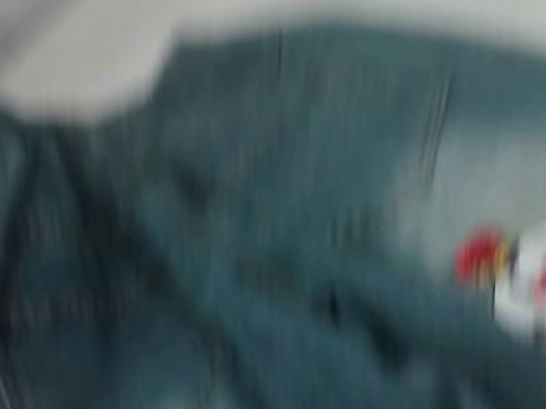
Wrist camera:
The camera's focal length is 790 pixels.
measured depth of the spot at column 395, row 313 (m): 0.372
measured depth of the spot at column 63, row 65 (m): 0.843
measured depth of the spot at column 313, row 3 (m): 0.644
